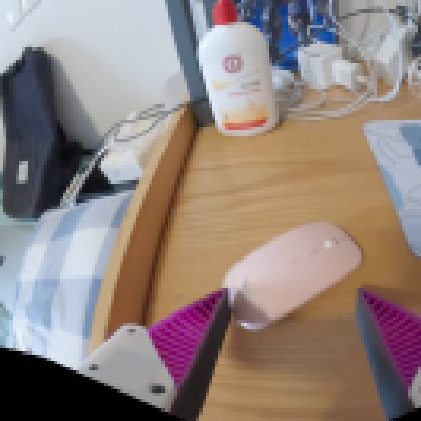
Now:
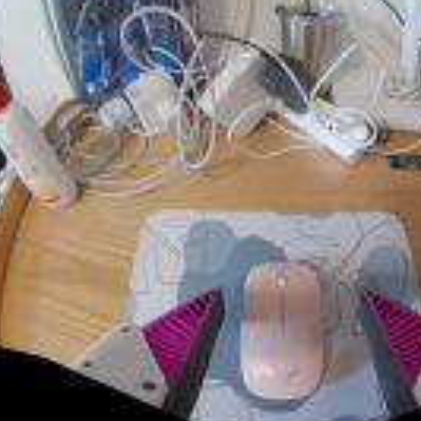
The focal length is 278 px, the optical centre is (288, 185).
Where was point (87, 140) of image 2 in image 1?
hidden
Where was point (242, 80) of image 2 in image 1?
[401, 45]
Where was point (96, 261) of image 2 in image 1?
[332, 157]
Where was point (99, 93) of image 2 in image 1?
hidden
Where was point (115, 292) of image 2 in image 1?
[365, 171]
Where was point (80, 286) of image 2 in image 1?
[323, 176]
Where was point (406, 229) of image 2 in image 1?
out of view
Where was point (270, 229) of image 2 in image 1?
out of view
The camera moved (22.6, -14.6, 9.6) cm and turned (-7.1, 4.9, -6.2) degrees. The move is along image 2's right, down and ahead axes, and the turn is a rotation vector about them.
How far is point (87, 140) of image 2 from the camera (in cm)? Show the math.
Same point in image 1: hidden, so can't triangulate
Depth by eye ≈ 32.9 cm
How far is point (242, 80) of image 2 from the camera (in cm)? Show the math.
Same point in image 1: (401, 45)
Lens distortion: too large to triangulate
Depth by eye ≈ 27.2 cm
